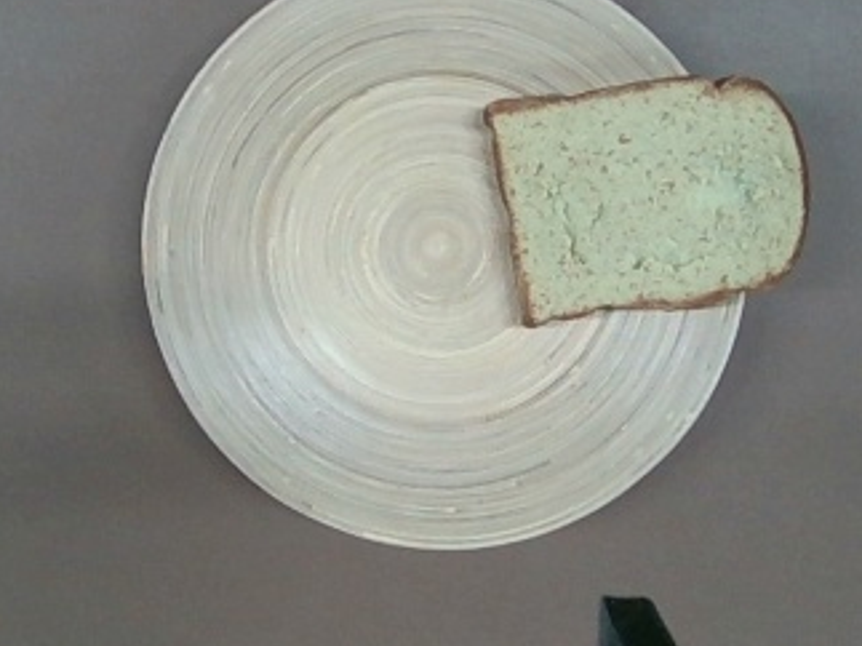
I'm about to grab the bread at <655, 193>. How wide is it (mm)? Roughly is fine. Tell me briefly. From the image, the width of the bread at <655, 193> is estimated at 139 mm.
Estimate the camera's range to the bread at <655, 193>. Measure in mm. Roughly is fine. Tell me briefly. Seen from the camera, the bread at <655, 193> lies at a depth of 488 mm.
